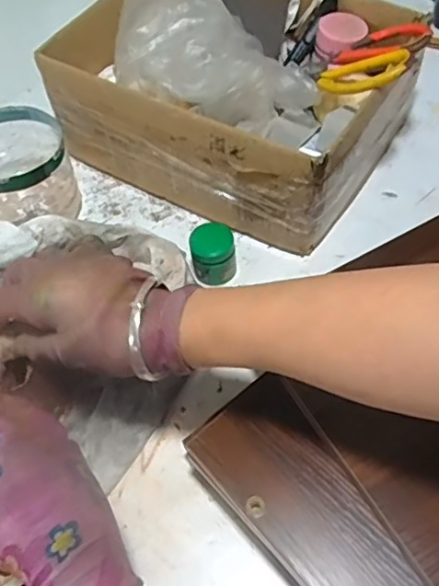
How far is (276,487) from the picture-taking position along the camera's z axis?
0.375 meters

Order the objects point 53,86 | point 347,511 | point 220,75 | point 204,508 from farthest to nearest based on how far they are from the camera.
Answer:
point 53,86, point 220,75, point 204,508, point 347,511

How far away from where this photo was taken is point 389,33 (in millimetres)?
547

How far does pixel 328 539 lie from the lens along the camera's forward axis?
1.164ft

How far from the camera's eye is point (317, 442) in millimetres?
382

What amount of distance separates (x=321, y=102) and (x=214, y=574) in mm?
422

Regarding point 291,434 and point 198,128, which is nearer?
point 291,434

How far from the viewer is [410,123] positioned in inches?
26.21

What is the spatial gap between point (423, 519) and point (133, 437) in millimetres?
219

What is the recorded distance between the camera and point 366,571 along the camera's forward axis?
344 millimetres

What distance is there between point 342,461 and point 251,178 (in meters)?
0.253

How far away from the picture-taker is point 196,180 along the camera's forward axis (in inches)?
21.73

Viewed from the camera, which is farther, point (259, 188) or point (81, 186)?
point (81, 186)

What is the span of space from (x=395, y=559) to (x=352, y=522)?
0.030 metres

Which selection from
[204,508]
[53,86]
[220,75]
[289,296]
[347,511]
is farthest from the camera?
[53,86]

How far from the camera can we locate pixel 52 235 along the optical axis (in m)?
0.540

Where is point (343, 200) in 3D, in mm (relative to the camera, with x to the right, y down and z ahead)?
(120, -90, 560)

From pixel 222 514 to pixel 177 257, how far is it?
0.219 meters

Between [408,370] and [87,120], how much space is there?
0.443m

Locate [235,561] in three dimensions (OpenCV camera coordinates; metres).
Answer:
(0.011, 0.187, 0.412)

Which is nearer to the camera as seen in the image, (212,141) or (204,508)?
(204,508)

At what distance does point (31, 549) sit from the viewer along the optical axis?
1.046ft

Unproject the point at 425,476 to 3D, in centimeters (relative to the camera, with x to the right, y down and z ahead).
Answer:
(12.7, 11.2, 36.2)
